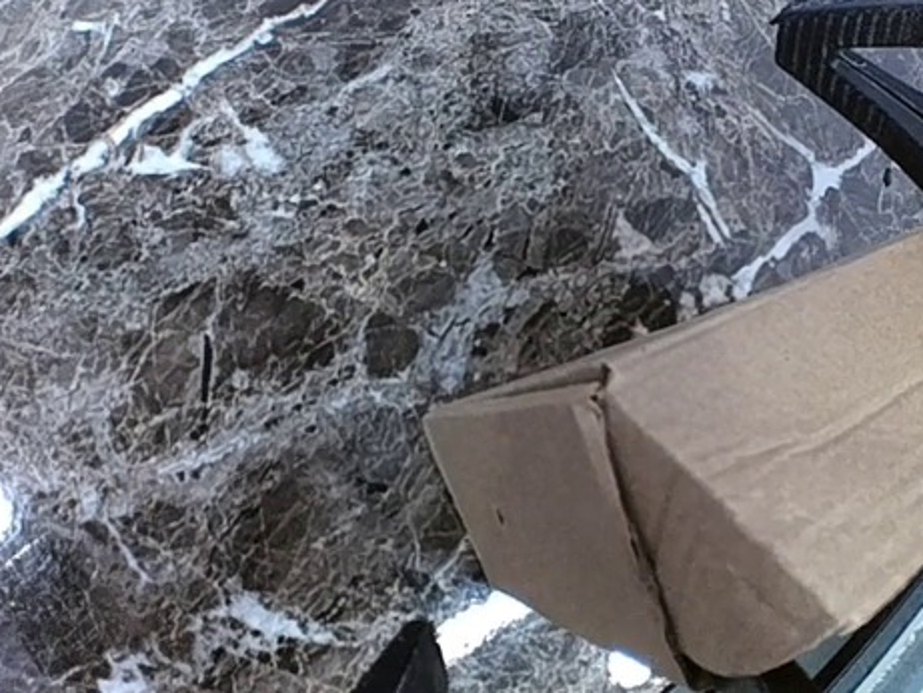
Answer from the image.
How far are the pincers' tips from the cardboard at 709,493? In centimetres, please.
3
